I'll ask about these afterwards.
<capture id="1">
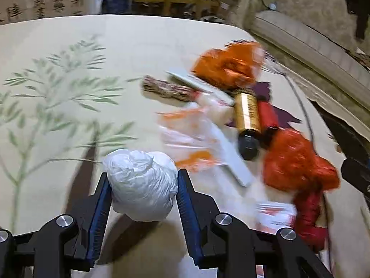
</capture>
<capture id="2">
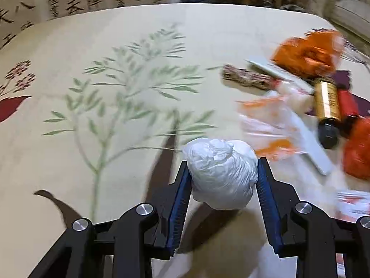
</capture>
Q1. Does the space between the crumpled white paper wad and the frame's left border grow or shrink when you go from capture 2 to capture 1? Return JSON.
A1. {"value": "shrink"}

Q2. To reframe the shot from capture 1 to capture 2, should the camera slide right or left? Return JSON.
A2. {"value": "left"}

